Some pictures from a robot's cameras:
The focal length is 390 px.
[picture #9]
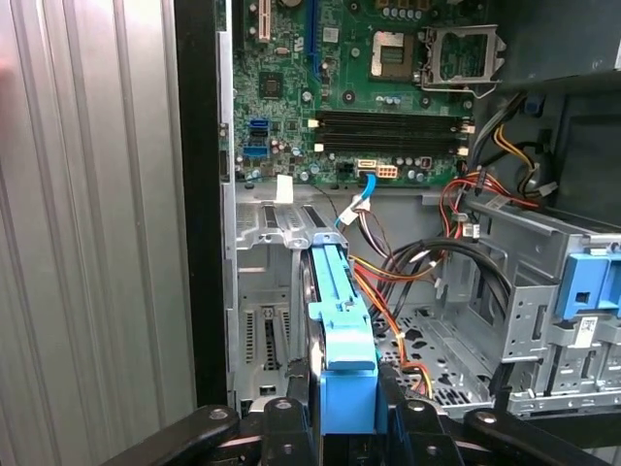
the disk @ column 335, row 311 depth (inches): 6.3
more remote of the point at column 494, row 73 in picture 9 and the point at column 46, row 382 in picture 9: point at column 46, row 382 in picture 9
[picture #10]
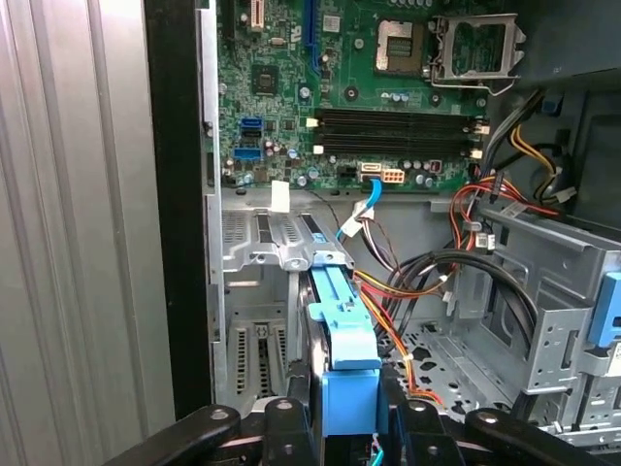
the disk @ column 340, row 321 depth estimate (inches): 6.0
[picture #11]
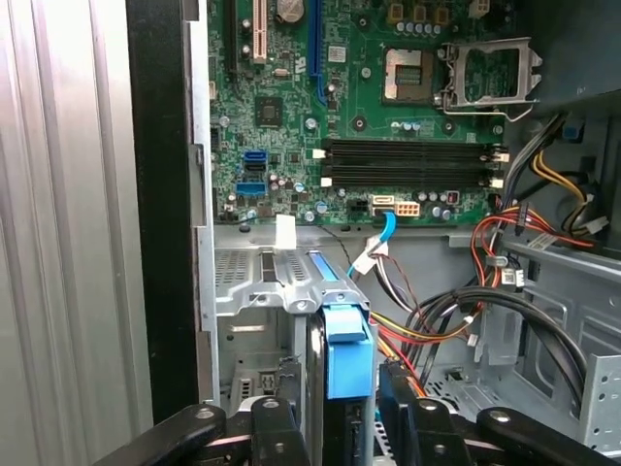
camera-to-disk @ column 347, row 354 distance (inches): 6.8
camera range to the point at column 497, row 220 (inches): 12.9
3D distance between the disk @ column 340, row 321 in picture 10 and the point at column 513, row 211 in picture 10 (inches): 9.6
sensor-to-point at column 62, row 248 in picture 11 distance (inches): 12.2
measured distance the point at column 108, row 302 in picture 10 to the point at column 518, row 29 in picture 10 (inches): 16.8
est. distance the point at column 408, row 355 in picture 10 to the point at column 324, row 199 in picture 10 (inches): 6.2
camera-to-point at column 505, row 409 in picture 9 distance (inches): 11.4
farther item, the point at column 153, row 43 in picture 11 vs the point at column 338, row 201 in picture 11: point at column 338, row 201 in picture 11
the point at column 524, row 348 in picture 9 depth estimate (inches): 11.2
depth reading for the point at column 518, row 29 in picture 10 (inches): 12.1
